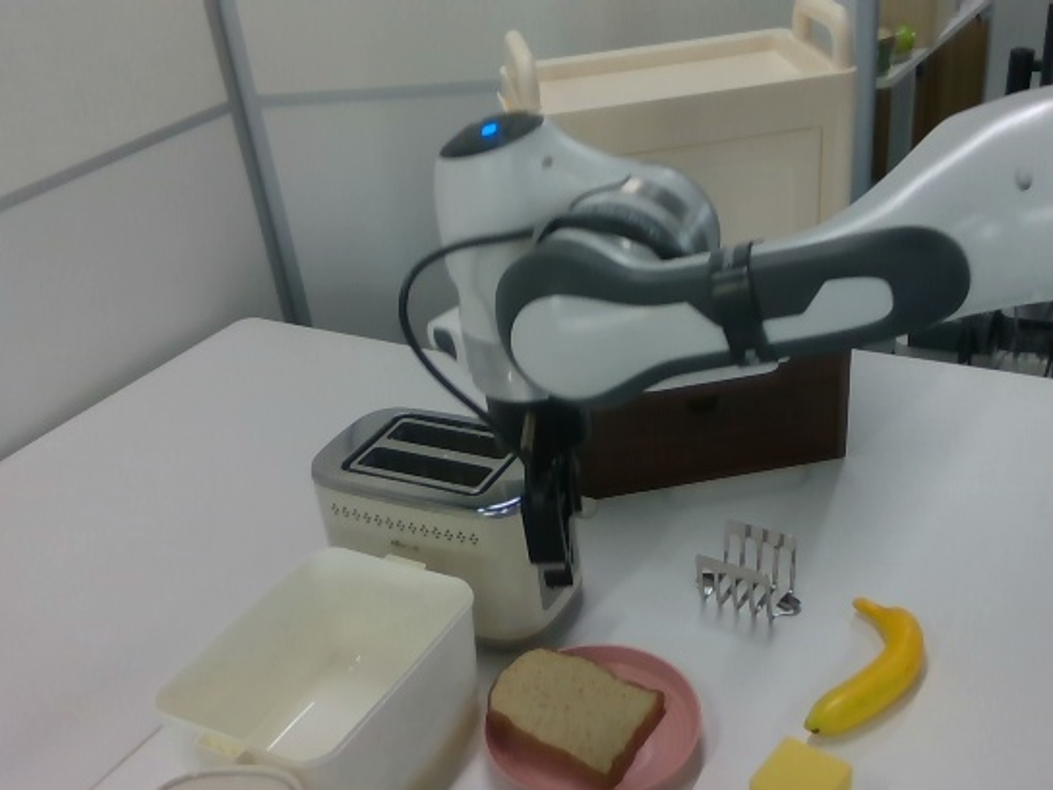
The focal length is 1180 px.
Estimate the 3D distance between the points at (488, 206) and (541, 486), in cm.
21.5
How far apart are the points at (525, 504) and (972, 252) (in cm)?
36.1
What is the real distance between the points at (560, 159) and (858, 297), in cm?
21.4
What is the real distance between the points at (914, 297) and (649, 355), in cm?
14.1
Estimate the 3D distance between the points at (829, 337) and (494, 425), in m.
0.30
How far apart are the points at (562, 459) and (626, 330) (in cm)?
25.1
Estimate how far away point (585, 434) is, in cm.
84.6
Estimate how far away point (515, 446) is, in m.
0.84
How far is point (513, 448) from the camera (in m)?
0.84
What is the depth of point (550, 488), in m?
0.85
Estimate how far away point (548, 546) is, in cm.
86.2
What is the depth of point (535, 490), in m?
0.84
